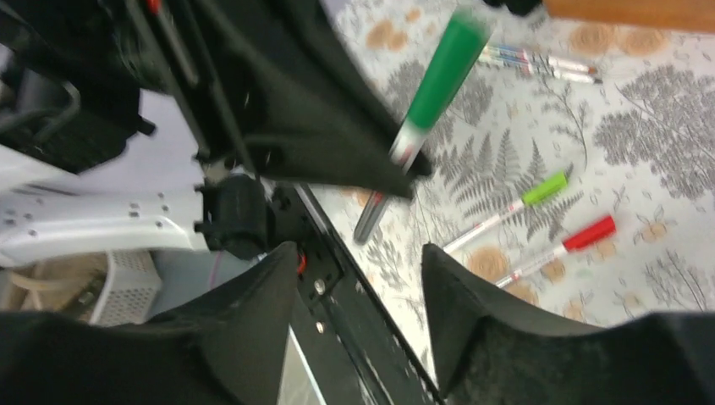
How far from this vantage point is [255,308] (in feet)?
0.298

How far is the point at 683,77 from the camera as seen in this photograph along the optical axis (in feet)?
0.952

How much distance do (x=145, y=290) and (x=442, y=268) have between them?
73.9 cm

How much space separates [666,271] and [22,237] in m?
0.547

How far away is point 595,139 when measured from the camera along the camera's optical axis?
0.319m

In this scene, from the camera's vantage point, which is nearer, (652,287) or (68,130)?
(68,130)

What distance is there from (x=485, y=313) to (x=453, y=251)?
30.6cm

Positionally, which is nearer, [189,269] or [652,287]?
[652,287]

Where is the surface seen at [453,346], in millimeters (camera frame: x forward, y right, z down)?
(95, 25, 38)

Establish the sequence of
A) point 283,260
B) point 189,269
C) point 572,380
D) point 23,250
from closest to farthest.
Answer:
point 572,380, point 283,260, point 23,250, point 189,269

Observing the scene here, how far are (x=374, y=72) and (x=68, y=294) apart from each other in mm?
650

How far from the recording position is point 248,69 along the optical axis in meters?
0.149

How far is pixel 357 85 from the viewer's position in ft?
0.490

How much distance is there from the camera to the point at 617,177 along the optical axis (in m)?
0.300

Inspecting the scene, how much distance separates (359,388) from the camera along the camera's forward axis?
39.6 centimetres

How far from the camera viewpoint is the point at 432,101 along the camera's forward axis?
11.5cm

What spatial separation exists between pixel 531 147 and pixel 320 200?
0.921 feet

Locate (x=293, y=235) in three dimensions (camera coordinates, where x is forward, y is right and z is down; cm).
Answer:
(48.1, -8.4, 4.4)

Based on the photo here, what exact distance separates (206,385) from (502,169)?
0.351 meters

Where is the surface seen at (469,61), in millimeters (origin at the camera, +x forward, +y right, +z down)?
(101, 31, -39)

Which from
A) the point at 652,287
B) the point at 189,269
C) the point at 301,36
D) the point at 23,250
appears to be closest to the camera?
the point at 301,36

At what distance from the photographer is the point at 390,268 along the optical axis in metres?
0.415
